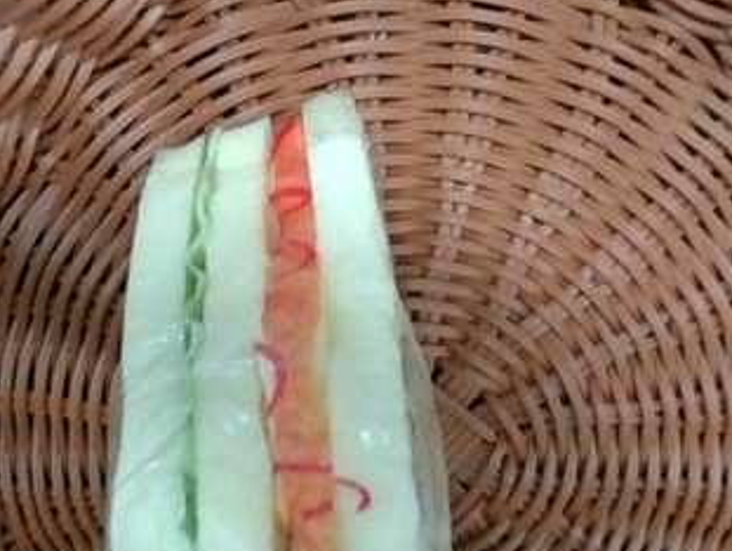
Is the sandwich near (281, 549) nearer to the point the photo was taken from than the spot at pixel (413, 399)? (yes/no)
Yes
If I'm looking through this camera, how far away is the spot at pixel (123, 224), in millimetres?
Its depth is about 215 millimetres.
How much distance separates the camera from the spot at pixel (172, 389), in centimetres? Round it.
Roughly 16 centimetres from the viewpoint.
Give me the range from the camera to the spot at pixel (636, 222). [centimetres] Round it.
It's about 21 centimetres away.
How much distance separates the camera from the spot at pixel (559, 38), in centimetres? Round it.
Somewhere near 21 centimetres.
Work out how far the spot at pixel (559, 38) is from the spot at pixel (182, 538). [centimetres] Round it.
That's roughly 14 centimetres.
